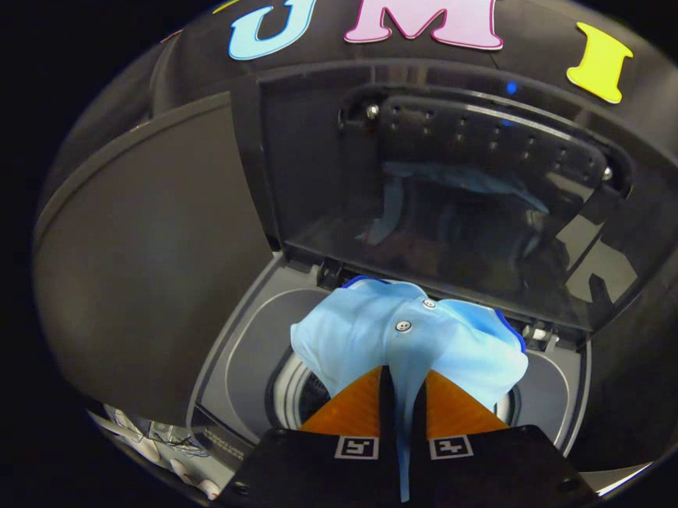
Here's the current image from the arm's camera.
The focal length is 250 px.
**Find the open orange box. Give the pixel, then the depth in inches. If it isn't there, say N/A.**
N/A

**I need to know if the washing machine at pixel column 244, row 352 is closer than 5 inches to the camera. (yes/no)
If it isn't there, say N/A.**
No.

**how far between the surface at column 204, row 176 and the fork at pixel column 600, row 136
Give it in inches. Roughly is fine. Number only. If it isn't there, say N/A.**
N/A

